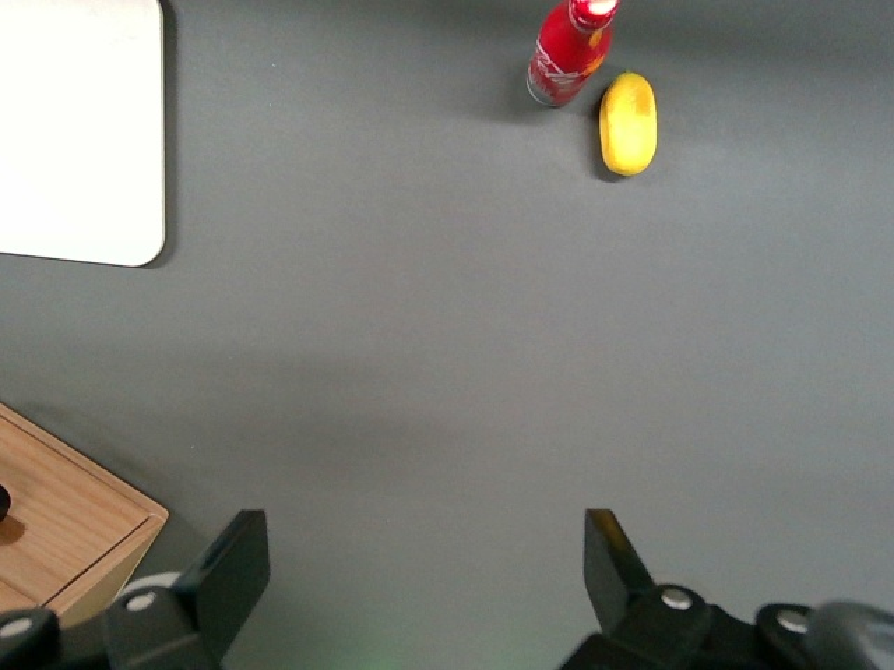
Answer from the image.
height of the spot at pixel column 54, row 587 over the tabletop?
0.130 m

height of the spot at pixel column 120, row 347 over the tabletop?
0.000 m

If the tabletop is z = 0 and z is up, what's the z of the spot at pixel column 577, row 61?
0.117 m

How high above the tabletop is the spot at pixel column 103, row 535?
0.067 m

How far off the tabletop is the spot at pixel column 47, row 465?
0.036 m

